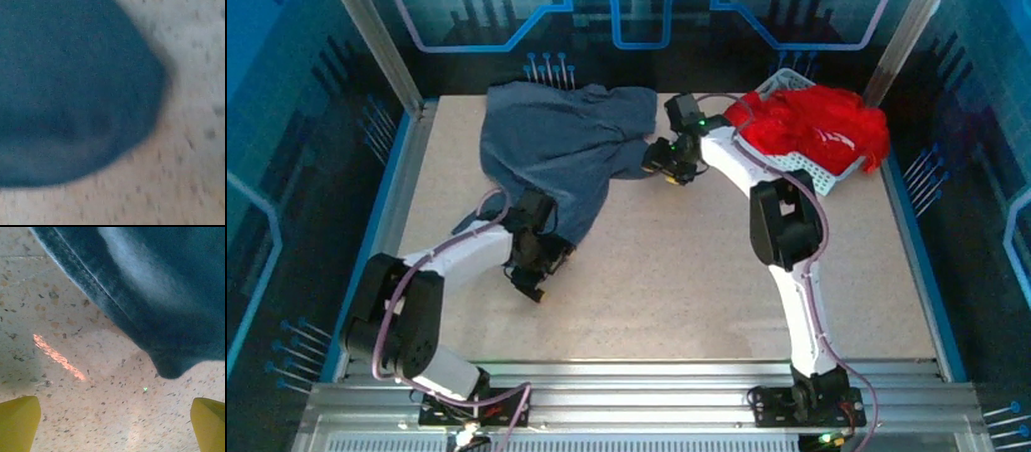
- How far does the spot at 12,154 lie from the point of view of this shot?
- About 14.2 cm.
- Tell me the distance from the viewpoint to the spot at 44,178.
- It's about 13.9 cm away.
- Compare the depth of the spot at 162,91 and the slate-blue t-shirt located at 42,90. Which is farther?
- The slate-blue t-shirt located at 42,90, I'd say.
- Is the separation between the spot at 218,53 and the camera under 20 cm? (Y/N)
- Y
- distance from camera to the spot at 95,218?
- Approximately 13.4 cm.
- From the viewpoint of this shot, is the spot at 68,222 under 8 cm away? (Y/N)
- N
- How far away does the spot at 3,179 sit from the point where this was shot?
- Somewhere near 14.9 cm.
